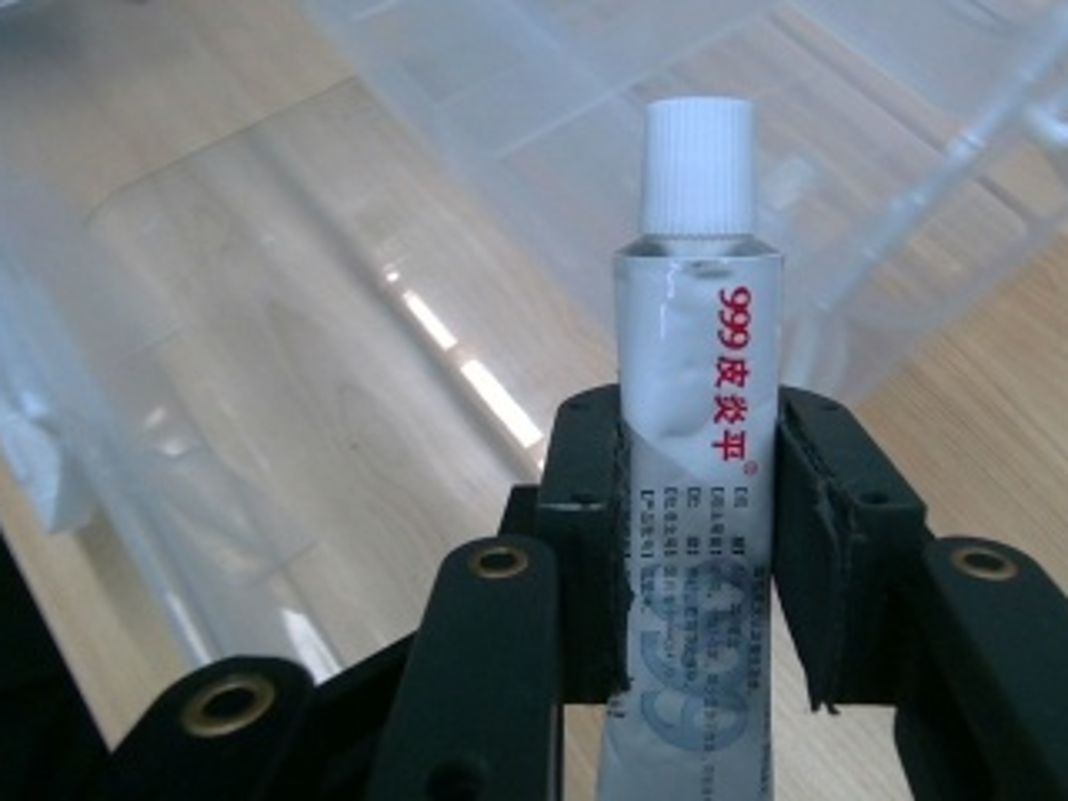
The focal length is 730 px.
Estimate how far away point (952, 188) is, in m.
0.371
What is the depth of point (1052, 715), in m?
0.052
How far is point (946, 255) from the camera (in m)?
0.352
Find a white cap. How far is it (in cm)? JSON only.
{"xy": [695, 161], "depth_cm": 8.7}
